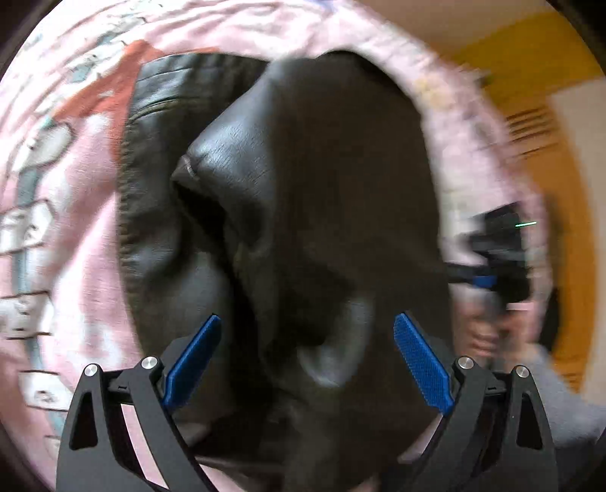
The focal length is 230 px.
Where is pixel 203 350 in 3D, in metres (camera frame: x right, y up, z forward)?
(-0.045, -0.045, 0.091)

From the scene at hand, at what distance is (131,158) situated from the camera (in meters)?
0.115

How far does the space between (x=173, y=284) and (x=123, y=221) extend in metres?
0.052

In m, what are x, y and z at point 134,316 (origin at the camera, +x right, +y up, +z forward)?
(-0.103, -0.040, 0.110)

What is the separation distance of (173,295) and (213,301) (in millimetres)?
26

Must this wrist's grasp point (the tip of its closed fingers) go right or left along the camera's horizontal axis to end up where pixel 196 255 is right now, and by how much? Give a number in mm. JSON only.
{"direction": "left", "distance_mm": 67}

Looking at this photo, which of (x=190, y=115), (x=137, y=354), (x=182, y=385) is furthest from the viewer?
(x=190, y=115)

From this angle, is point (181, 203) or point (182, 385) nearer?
point (182, 385)

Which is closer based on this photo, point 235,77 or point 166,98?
point 166,98

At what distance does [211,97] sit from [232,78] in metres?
0.033

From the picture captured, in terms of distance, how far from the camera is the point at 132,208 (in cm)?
11.4

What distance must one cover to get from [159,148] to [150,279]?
0.087 meters

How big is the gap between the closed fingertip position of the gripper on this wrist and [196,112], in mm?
161

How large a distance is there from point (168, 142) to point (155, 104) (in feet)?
0.128

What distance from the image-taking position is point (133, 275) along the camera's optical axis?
0.368ft

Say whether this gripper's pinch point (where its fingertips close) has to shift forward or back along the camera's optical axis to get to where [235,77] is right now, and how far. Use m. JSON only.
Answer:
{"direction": "forward", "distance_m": 0.028}

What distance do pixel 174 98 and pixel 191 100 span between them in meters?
0.014

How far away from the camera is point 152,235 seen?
0.121m

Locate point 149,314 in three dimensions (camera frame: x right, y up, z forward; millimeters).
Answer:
(-93, -39, 114)

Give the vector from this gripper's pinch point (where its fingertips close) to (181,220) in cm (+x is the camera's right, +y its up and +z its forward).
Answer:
(-7.7, 5.3, 0.1)

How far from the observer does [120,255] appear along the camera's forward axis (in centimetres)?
11.1

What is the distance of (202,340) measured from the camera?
0.296 feet

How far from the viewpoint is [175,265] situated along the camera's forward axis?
12.6cm

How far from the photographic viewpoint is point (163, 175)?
126mm

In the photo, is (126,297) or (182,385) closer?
(182,385)

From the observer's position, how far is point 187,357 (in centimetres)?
7.5

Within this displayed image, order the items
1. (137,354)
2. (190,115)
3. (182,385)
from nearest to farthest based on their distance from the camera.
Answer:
(182,385) < (137,354) < (190,115)
